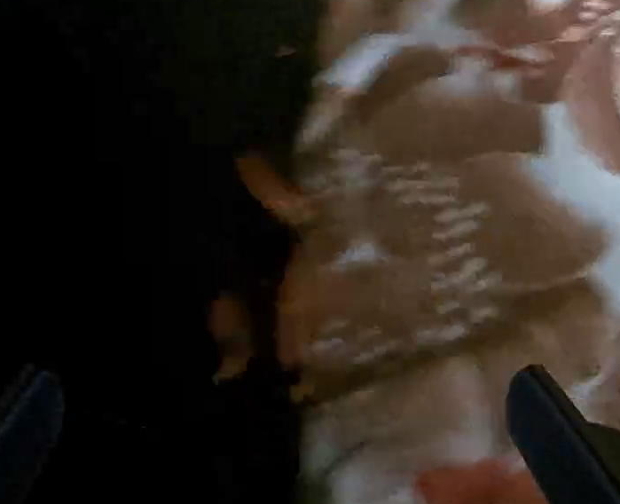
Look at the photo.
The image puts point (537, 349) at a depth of 211 millimetres.
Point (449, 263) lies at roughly 228 millimetres from the camera.
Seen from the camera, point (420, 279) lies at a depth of 229 millimetres.
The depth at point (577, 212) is 222 millimetres.
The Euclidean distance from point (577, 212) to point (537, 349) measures 64 millimetres.
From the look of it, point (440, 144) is 243 millimetres from the camera.
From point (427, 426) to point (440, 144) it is 125 millimetres.
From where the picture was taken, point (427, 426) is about 211 millimetres away.
